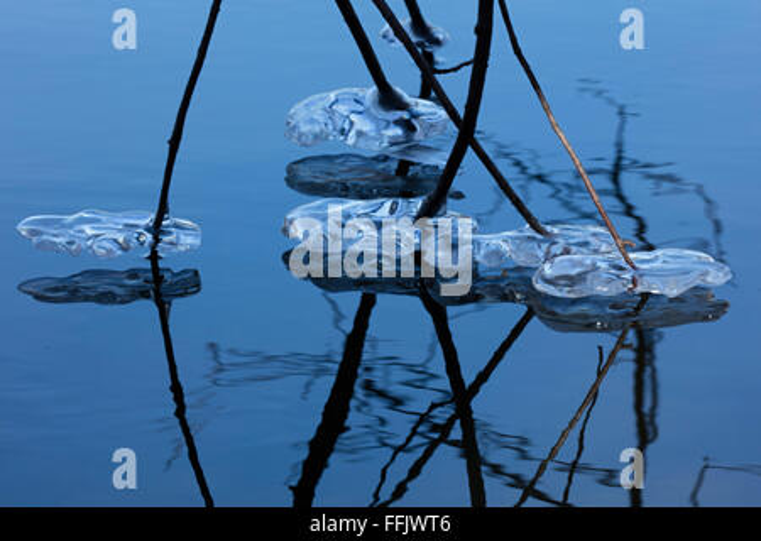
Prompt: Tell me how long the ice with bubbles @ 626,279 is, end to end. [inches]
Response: 5.9 inches or so.

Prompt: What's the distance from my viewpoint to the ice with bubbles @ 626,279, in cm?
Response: 141.3 centimetres, roughly.

